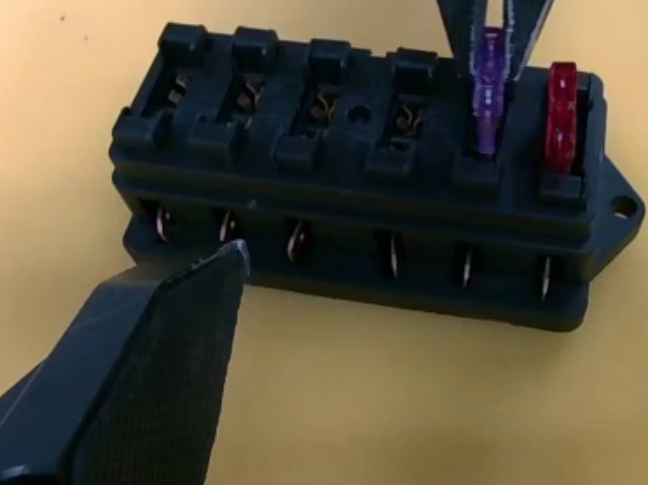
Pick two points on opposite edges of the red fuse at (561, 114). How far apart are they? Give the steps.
True span ~ 2.0 cm
Opposite edges: (561, 61), (561, 173)
Span in pixels = 173 - 61 = 112 px
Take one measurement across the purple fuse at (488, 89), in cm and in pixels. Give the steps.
True span ~ 2.1 cm
Opposite edges: (485, 154), (492, 27)
Span in pixels = sqrt((492 - 485)**2 + (154 - 27)**2) = 127 px
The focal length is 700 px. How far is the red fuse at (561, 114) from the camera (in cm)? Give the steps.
Depth = focal length * true span / span in pixels = 700 * 2.0 / 112 = 12.5 cm
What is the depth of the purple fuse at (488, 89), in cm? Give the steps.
Depth = focal length * true span / span in pixels = 700 * 2.1 / 127 = 11.6 cm
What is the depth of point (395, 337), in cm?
13.5
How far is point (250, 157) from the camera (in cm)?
12.6
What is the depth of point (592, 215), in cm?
11.7
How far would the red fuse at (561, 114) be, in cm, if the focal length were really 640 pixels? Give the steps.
Depth = focal length * true span / span in pixels = 640 * 2.0 / 112 = 11.4 cm
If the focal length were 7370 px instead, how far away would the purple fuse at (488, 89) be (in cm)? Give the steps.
Depth = focal length * true span / span in pixels = 7370 * 2.1 / 127 = 121.9 cm
